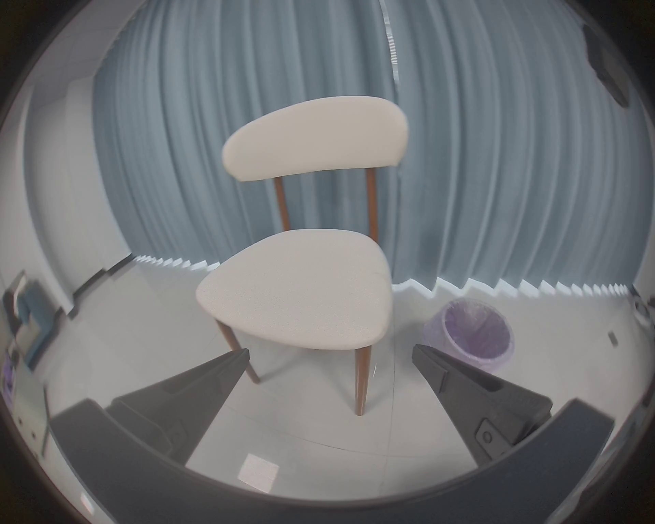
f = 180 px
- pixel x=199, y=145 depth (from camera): 29 inches
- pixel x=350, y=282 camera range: 12 inches
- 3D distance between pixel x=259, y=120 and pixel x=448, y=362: 23 inches
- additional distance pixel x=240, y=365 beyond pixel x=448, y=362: 1 inch
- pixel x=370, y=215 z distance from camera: 21 inches
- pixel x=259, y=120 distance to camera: 15 inches
